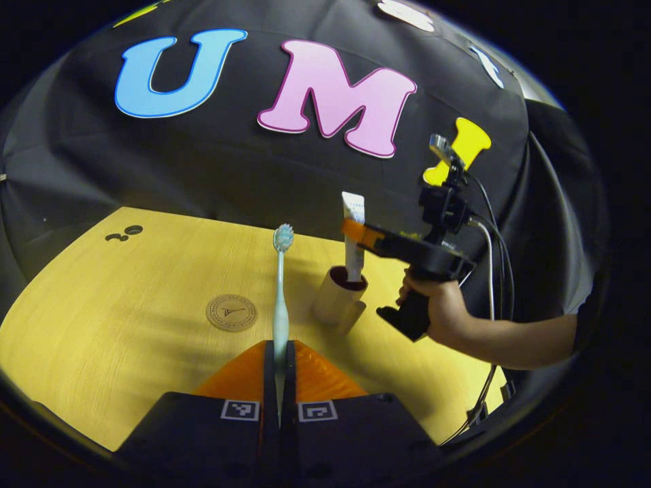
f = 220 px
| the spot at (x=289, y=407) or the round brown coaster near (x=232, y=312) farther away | The round brown coaster near (x=232, y=312). |
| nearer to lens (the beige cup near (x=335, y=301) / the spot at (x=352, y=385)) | The spot at (x=352, y=385). |
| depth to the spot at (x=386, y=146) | 20.4 in. |
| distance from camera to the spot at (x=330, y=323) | 14.8 in. |
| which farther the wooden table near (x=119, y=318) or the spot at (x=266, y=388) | The wooden table near (x=119, y=318). |
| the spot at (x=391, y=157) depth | 21.3 in. |
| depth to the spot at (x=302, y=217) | 24.5 in. |
